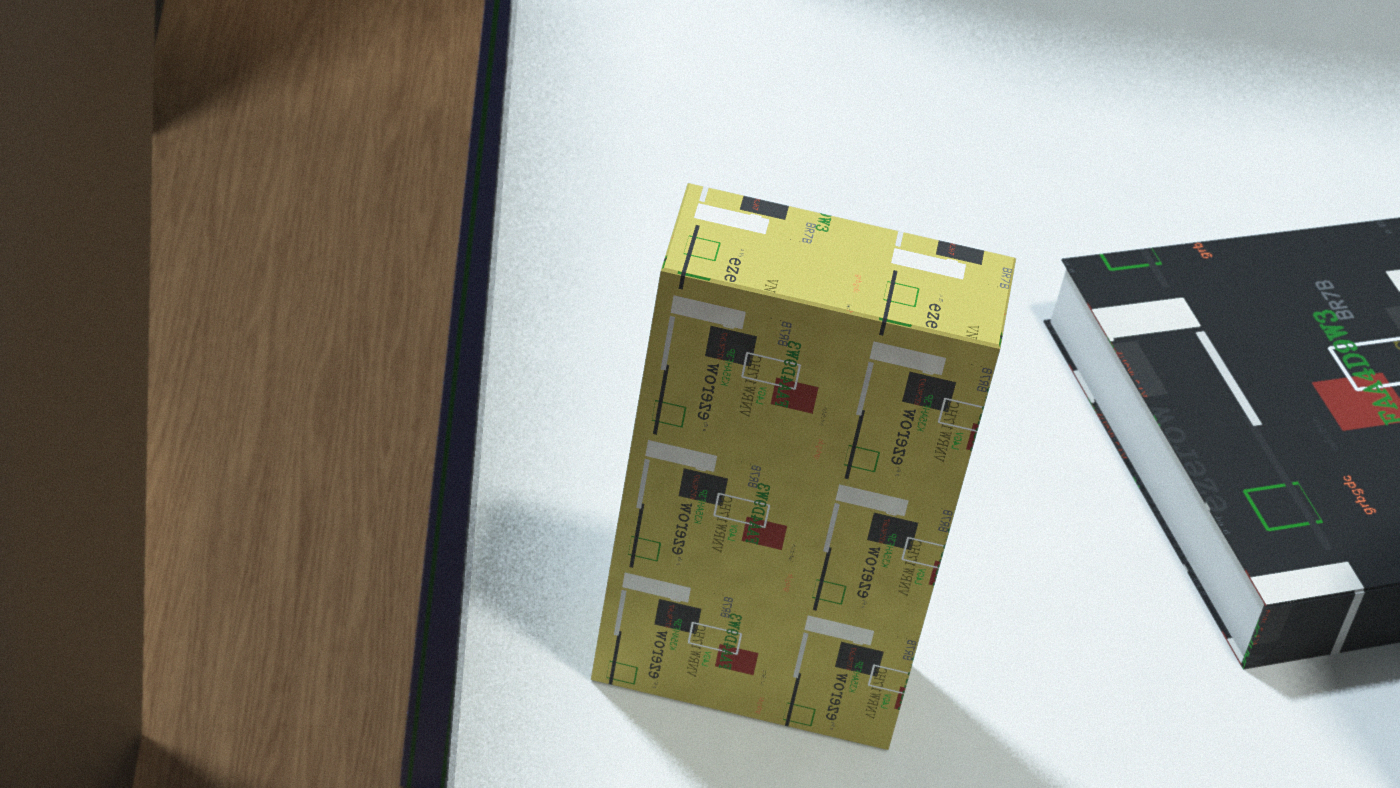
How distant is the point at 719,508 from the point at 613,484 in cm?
12.9

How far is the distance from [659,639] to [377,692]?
81.0cm

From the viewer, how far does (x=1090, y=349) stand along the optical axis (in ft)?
3.54

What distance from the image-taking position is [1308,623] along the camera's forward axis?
0.99 meters

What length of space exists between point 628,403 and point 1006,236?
0.18 metres

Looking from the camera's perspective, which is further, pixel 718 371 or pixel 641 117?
pixel 641 117

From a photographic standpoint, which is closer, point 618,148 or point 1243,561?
point 1243,561

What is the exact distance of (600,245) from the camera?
3.627ft

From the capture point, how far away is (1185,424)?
1.03 metres

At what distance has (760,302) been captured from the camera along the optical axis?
0.84m

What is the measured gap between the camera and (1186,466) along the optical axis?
1.02m

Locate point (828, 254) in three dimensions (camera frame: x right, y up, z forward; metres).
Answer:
(0.036, 0.039, 0.851)

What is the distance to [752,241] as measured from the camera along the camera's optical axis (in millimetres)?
851

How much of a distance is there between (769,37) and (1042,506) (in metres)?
0.26

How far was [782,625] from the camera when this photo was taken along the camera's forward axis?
923 mm

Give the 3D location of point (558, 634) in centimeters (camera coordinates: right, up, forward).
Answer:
(-4.5, -7.6, 96.8)
